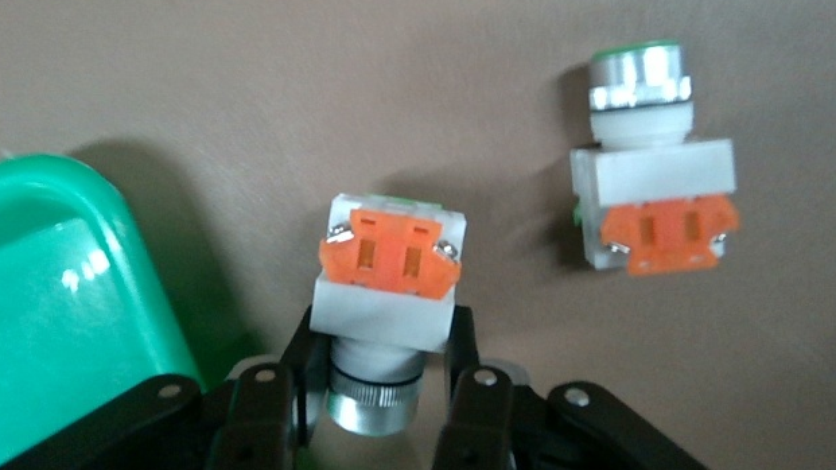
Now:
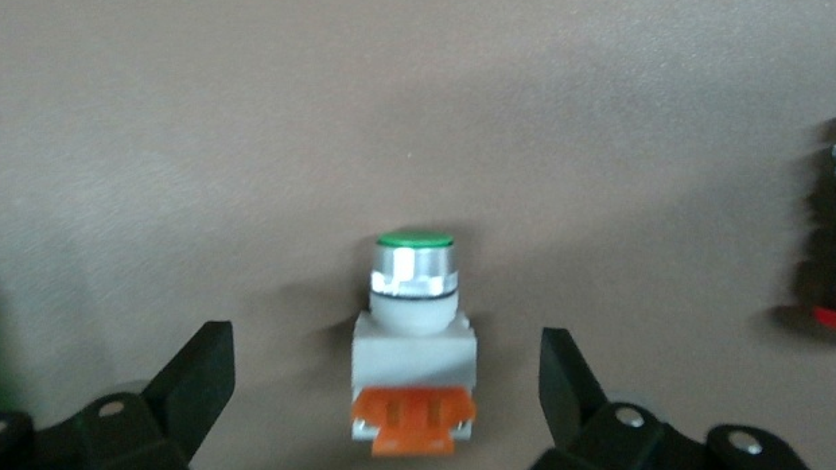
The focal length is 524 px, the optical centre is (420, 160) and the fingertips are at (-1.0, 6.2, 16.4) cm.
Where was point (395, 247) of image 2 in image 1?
[620, 53]
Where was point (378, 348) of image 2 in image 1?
[623, 161]
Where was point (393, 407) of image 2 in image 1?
[647, 222]
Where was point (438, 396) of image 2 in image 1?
[695, 205]
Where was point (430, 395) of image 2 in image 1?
[686, 205]
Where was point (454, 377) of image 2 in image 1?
[709, 184]
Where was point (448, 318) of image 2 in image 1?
[687, 126]
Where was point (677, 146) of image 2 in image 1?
out of view
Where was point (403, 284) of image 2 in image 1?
[636, 91]
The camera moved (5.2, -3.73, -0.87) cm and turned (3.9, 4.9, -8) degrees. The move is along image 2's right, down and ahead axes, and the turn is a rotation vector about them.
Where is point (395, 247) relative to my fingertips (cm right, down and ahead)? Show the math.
In image 1: (620, 53)
Lens distortion: small
Without the rotation = (620, 53) rotated by (-3.9, -4.9, 8) degrees = (579, 117)
Disparity in x = 579 - 395 = 184 px
Pixels from centre = 579 - 420 = 159 px
Depth = (focal length * move right - pixels from centre * move ahead) / disparity = (524 * 5.2 - 159 * (-0.87)) / 184 = (2724.8 - (-138.33)) / 184 = 2863.13 / 184 = 15.6 cm
Right of the camera = (x - centre x) * depth / focal length = (395 - 420) * 15.6 / 524 = -0.7 cm
Down from the camera = (y - centre y) * depth / focal length = (247 - 160) * 15.6 / 524 = 2.6 cm
From the fingertips = (right, down, depth) - fingertips = (-0.7, 2.6, 15.6) - (-1.0, 6.2, 16.4) = (0.3, -3.6, -0.8) cm
Between the fingers? no
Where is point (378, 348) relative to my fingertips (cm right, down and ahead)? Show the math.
In image 1: (623, 161)
Lens distortion: small
Without the rotation = (623, 161) rotated by (-3.9, -4.9, 8) degrees = (569, 221)
Disparity in x = 569 - 378 = 191 px
Pixels from centre = 569 - 420 = 149 px
Depth = (focal length * move right - pixels from centre * move ahead) / disparity = (524 * 5.2 - 149 * (-0.87)) / 191 = (2724.8 - (-129.63)) / 191 = 2854.43 / 191 = 14.9 cm
Right of the camera = (x - centre x) * depth / focal length = (378 - 420) * 14.9 / 524 = -1.2 cm
Down from the camera = (y - centre y) * depth / focal length = (348 - 160) * 14.9 / 524 = 5.3 cm
From the fingertips = (right, down, depth) - fingertips = (-1.2, 5.3, 14.9) - (-1.0, 6.2, 16.4) = (-0.2, -0.9, -1.5) cm
Between the fingers? yes
